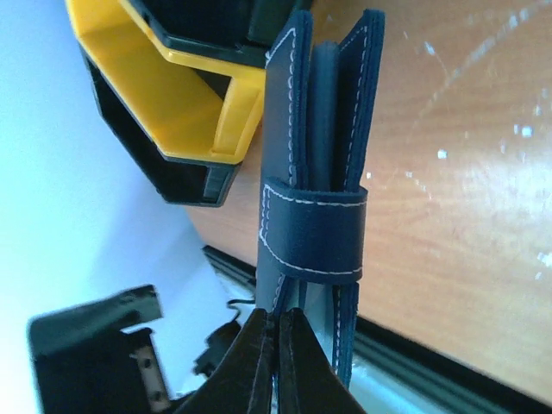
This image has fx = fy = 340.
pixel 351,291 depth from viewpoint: 0.086 m
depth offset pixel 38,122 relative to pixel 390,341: 0.242 m
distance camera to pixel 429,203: 0.207 m
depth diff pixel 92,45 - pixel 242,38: 0.112 m
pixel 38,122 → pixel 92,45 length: 0.389 m
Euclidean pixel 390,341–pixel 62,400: 0.289 m
